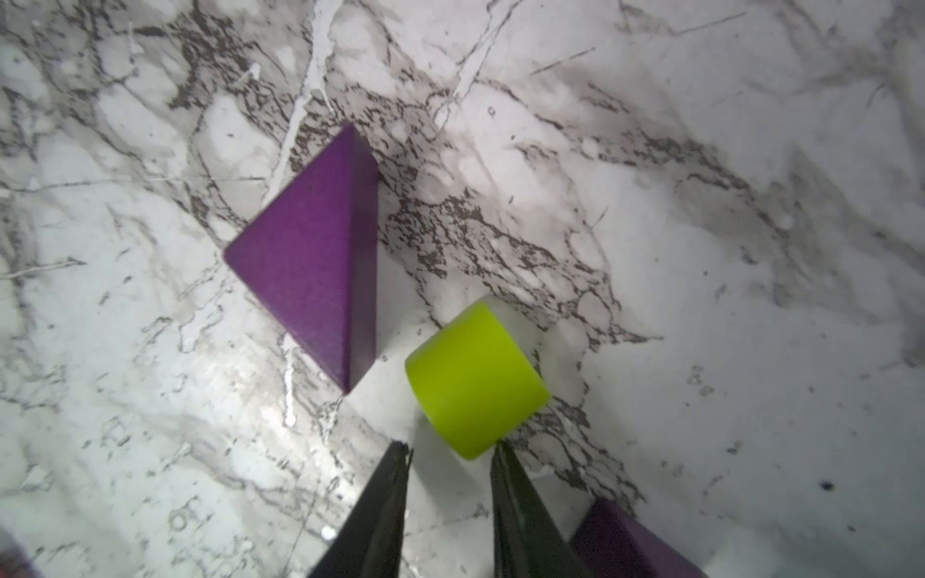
**Question:** To switch this shot from landscape to portrait, suppose you rotate it a quarter turn to the left, counterclockwise. Would the lime-green stub then sit below or above the purple triangle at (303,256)?
(a) below
(b) above
**Answer:** (b) above

**Question:** If this photo were rotated 180 degrees, would the lime-green stub end up to the left or right of the purple triangle?
(a) right
(b) left
**Answer:** (b) left

**Question:** In OpenGL-style texture coordinates with v = 0 at the bottom of the image, which has the smaller v, the lime-green stub or the purple triangle?
(a) the purple triangle
(b) the lime-green stub
**Answer:** (b) the lime-green stub

**Question:** If the photo is trimmed a little at a time from the top, which of the lime-green stub or the purple triangle gets cut off first?
(a) the purple triangle
(b) the lime-green stub
**Answer:** (a) the purple triangle

